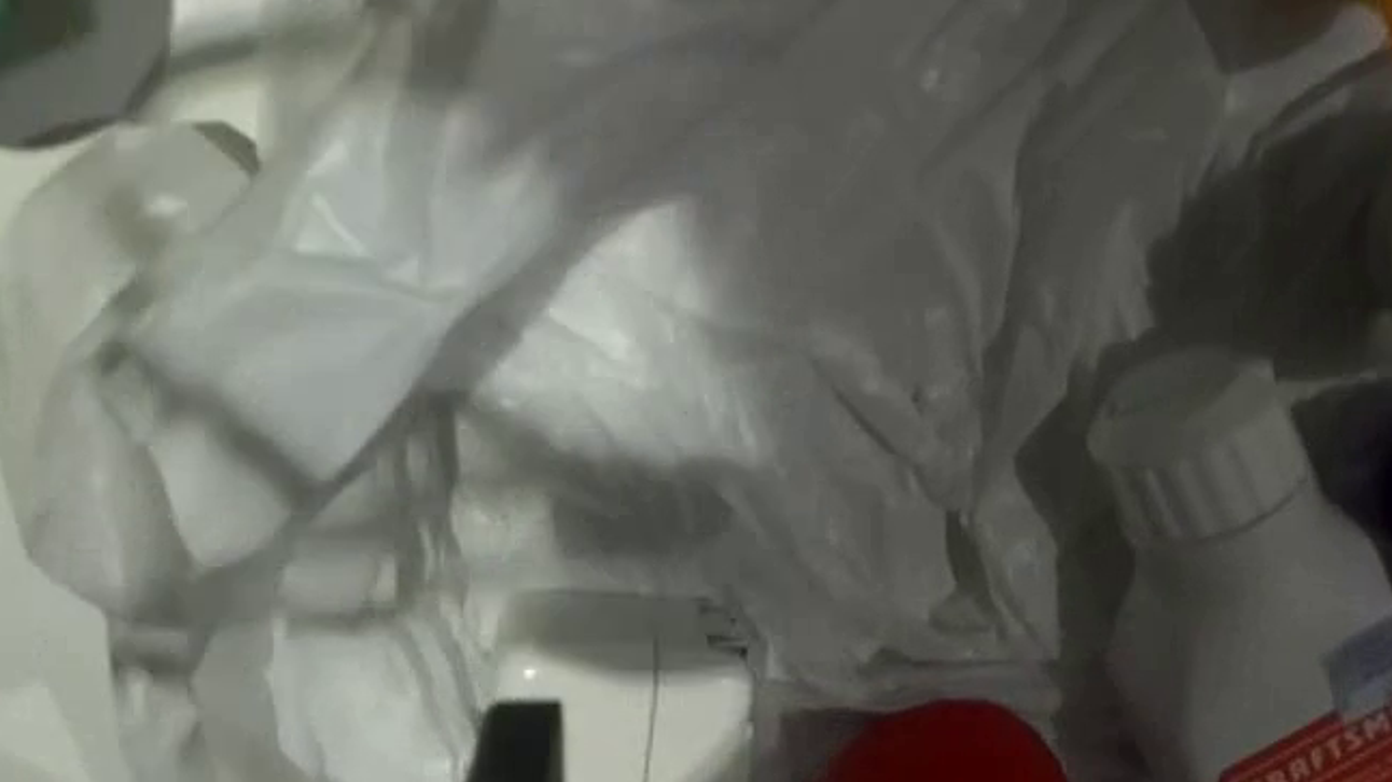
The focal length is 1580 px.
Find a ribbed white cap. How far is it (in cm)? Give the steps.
Position in the image: (1199, 453)
Edges: (1110, 480), (1285, 407)
Size in pixels = sqrt((1285 - 1110)^2 + (480 - 407)^2) = 190 px
Physical size ≈ 3.1 cm
Distance from the camera = focal length * physical size / size in pixels = 1580 * 3.1 / 190 = 25.8 cm
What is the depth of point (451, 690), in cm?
28.3
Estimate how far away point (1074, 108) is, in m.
0.253
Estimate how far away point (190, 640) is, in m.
0.244
